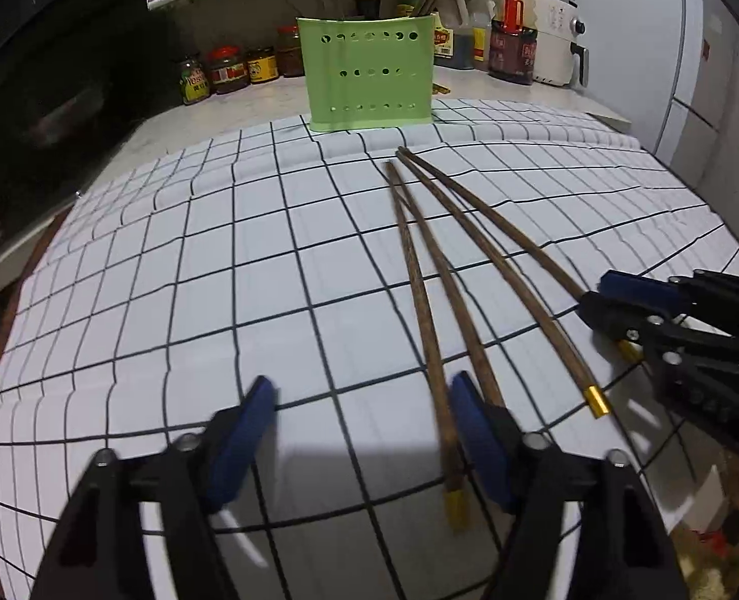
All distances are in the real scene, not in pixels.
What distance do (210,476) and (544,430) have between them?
4.87 inches

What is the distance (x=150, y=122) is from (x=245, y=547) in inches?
31.85

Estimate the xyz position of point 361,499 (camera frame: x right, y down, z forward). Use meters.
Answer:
(-0.002, 0.073, 0.098)

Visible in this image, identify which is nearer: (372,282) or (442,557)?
(442,557)

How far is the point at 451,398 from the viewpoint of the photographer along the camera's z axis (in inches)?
4.51

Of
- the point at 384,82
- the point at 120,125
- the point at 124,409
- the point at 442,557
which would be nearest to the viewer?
the point at 442,557

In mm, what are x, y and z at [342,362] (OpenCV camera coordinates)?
(-11, 27, 133)

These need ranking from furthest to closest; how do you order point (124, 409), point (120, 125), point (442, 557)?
point (120, 125), point (124, 409), point (442, 557)

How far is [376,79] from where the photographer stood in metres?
0.26

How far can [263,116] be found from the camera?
379 mm

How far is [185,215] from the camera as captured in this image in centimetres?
21.1

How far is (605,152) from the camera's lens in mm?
299

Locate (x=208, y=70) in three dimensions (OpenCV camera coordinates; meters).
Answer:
(-0.360, -0.525, 0.498)

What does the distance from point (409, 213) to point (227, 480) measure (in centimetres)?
18.1

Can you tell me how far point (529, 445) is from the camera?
6.9 centimetres

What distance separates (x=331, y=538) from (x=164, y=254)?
20.1 centimetres

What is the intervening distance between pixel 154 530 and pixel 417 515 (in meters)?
0.11

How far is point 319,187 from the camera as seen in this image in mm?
224

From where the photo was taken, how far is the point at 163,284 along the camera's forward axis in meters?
0.17

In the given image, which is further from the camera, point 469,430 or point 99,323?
point 99,323

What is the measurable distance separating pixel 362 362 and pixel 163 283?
137 mm

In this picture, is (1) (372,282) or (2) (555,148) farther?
(2) (555,148)

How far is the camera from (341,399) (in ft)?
0.40
